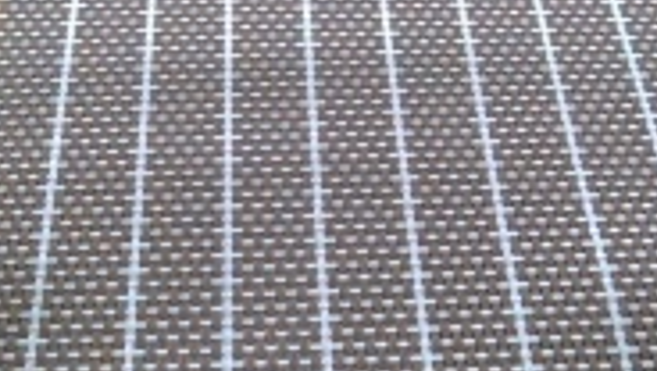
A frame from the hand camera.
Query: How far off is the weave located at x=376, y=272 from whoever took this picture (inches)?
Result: roughly 4.2 inches
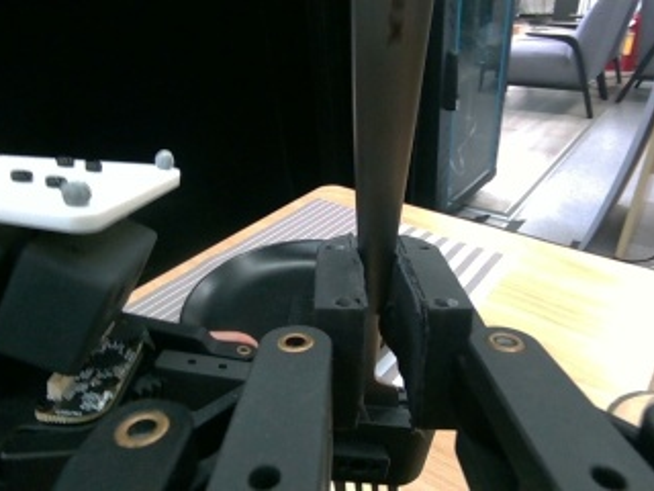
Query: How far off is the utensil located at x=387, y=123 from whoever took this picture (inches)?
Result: roughly 2.8 inches
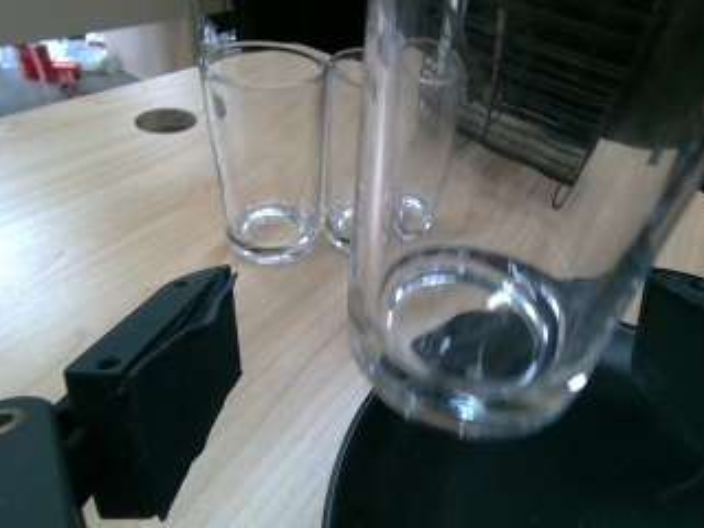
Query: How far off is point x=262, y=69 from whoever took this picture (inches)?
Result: roughly 10.4 inches
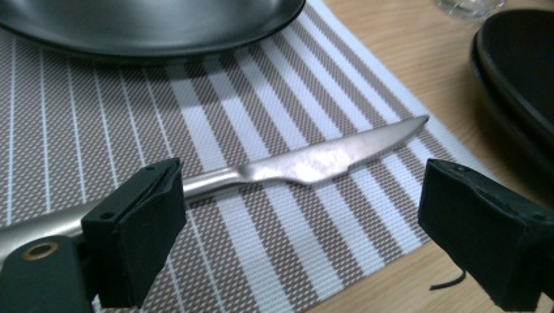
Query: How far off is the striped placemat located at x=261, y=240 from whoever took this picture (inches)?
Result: roughly 4.7 inches
